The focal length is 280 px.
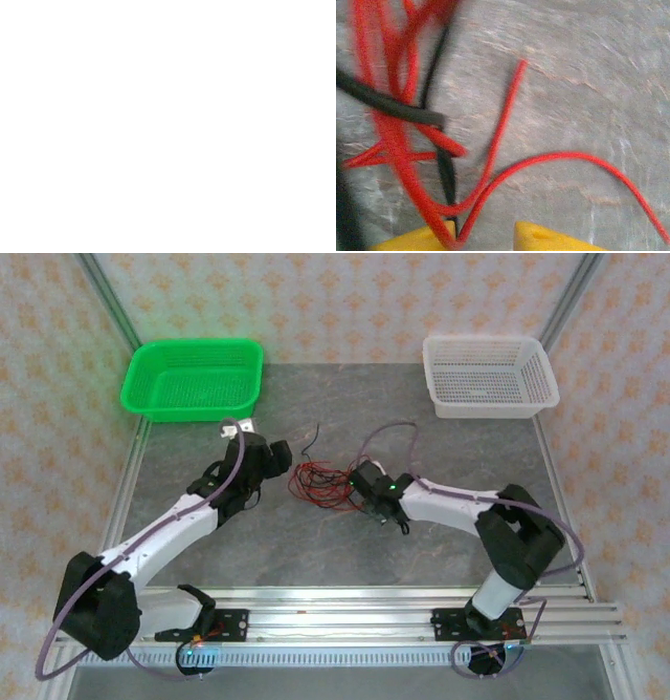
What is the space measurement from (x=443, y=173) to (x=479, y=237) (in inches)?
1.35

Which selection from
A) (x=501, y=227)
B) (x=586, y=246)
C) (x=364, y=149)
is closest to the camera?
(x=586, y=246)

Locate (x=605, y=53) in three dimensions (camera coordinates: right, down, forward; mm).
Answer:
(52, -37, 144)

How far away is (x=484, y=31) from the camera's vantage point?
4.72 inches

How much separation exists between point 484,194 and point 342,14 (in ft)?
0.298

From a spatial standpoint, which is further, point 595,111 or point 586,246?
point 595,111

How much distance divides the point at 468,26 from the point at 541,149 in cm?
6.5

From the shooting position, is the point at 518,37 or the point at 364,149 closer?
the point at 364,149

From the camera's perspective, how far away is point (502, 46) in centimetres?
12.3

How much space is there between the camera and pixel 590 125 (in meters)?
0.142

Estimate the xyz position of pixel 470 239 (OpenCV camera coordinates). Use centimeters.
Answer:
(-1.4, 5.0, 11.9)

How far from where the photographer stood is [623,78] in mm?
149

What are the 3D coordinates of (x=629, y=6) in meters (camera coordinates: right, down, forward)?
(0.066, -0.062, 0.150)

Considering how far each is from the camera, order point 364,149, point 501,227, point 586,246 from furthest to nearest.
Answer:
point 501,227 → point 364,149 → point 586,246

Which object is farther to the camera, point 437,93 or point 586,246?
point 437,93

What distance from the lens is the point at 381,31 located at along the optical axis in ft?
0.321

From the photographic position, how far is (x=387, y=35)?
10.0 cm

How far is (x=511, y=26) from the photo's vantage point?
0.125m

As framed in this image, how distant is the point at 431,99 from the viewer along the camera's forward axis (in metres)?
0.112

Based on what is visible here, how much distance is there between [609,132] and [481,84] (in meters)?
0.074

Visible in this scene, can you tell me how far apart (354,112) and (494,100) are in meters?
0.057

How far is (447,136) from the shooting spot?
114mm

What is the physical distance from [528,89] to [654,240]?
0.381 feet
